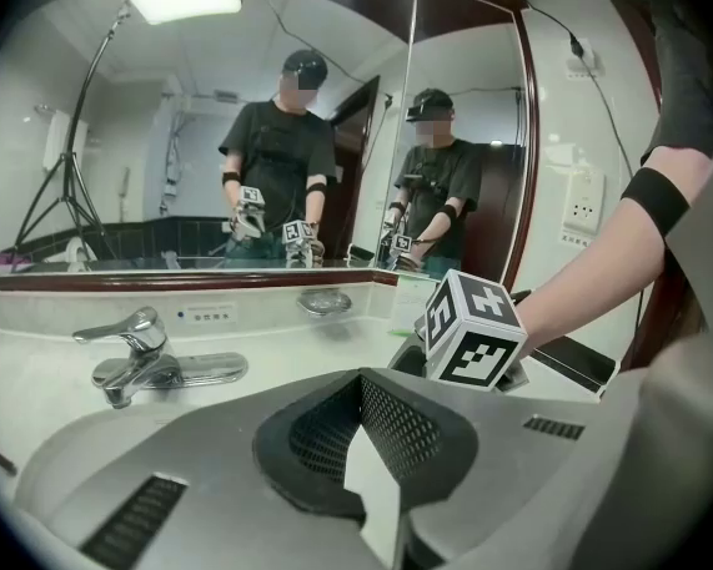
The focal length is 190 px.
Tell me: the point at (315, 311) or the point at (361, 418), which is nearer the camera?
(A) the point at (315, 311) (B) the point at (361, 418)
(B)

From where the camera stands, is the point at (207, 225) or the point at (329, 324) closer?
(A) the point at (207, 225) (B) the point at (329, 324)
(B)

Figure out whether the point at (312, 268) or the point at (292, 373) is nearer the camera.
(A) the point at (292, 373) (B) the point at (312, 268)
(A)

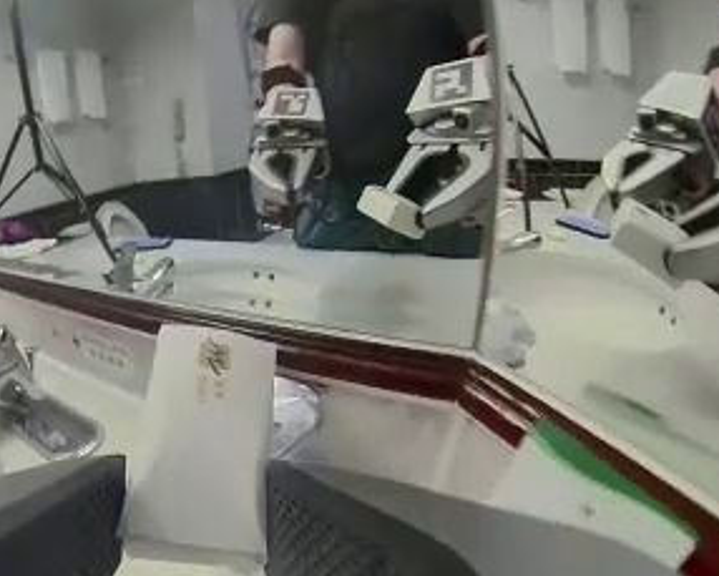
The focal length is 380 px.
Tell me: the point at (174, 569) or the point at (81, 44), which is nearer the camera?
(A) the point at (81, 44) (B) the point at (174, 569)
(B)

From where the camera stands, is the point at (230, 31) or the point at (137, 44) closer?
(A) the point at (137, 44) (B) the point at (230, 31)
(A)

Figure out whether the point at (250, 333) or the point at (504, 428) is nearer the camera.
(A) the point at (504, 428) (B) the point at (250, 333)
(A)

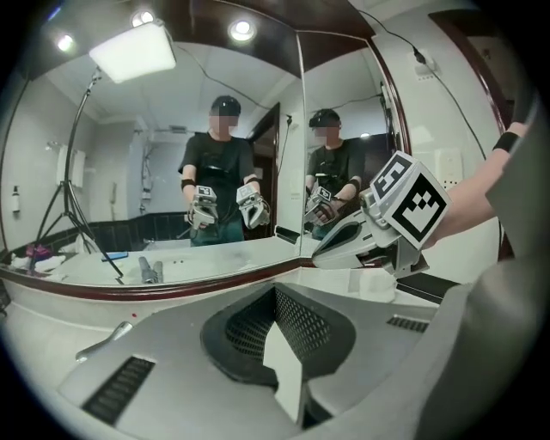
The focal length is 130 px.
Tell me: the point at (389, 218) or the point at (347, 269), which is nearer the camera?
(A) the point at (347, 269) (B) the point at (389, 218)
(B)

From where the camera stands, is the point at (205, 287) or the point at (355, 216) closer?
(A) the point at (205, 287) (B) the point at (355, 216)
(B)

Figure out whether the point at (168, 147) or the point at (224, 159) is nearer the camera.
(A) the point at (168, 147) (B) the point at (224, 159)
(B)

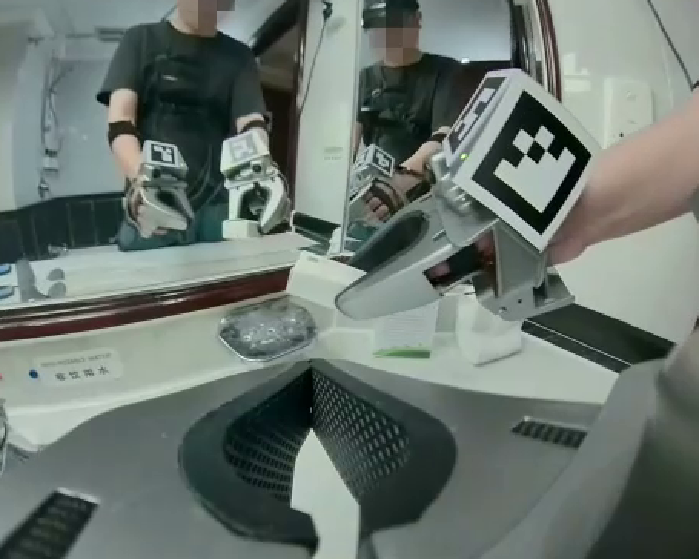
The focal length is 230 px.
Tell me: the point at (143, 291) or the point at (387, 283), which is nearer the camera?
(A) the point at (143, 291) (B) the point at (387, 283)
(B)

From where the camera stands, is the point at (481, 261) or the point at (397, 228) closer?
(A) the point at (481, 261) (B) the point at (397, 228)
(A)

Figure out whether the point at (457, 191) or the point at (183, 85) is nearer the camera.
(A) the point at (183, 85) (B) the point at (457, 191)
(B)

